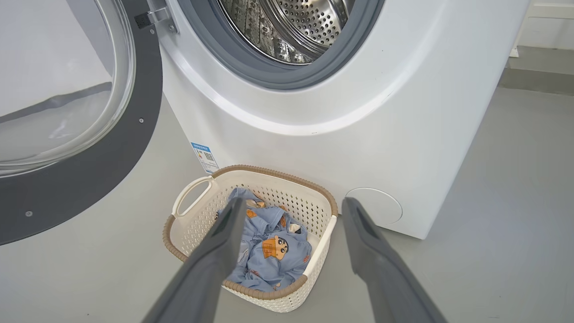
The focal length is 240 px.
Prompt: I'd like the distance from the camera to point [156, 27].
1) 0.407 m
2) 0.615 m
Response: 1

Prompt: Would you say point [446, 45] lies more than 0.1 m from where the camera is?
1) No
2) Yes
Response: 2

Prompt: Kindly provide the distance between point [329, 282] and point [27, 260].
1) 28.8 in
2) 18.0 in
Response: 1

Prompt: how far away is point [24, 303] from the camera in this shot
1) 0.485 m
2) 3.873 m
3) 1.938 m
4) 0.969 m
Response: 1

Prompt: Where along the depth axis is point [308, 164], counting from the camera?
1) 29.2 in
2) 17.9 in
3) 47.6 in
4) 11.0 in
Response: 2

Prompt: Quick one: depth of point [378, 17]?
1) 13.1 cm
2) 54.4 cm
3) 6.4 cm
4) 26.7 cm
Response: 4

